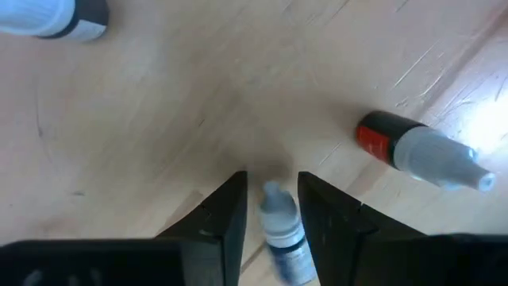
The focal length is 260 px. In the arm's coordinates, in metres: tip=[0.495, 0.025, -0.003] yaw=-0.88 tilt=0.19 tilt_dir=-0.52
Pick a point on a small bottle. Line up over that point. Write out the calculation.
Small bottle: at (282, 231)
Going straight down, the gripper lands at: (275, 183)
Gap right in the picture: about 0.003 m
Gap up in the picture: about -0.019 m
Picture right, in the arm's axes = (cos(yaw), sin(yaw)) = (cos(-0.88), sin(-0.88)) = (0.637, -0.771)
Picture up, in the arm's axes = (-sin(yaw), cos(yaw)) = (0.771, 0.637)
Move = gap right * picture right + gap up * picture up = 0.003 * (0.637, -0.771) + (-0.019) * (0.771, 0.637) = (-0.013, -0.014) m
Target = tip + move = (0.495, 0.025) + (-0.013, -0.014) = (0.482, 0.011) m
Distance to move = sqrt((-0.013)^2 + (-0.014)^2) = 0.019 m
Lined up before the move (within 0.02 m)? 0.019 < 0.02, so yes
